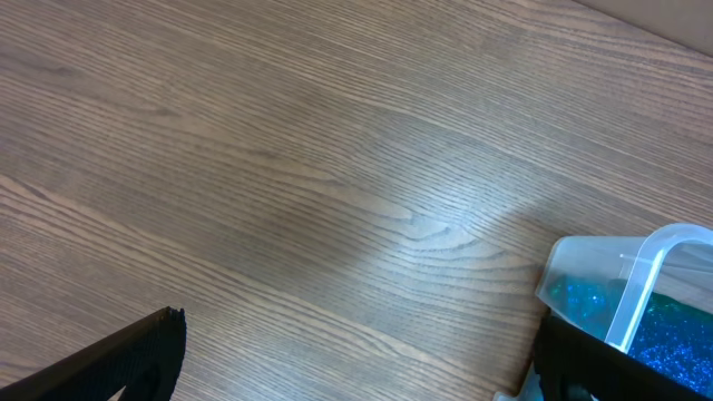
Input: does the container at (627,266) fall within 0.1 metres of gripper tips
Output: No.
